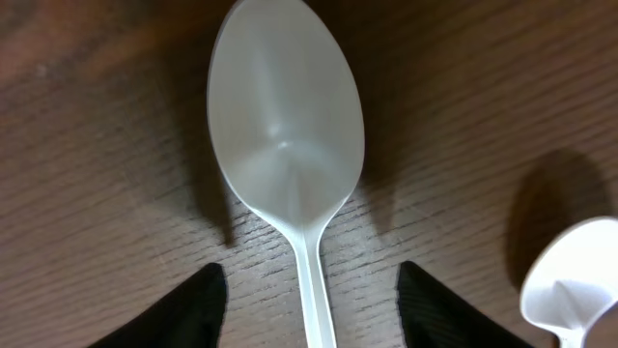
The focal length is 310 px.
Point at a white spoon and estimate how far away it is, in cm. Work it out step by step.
Pixel: (286, 115)
Edges: (223, 174), (359, 174)
Apparent size = 359 - 223 = 136 px
Physical size ~ 3.7 cm
Distance = focal length * physical size / apparent size = 310 * 3.7 / 136 = 8.4 cm
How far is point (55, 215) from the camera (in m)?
0.097
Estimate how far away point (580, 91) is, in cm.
8.5
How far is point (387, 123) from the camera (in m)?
0.088
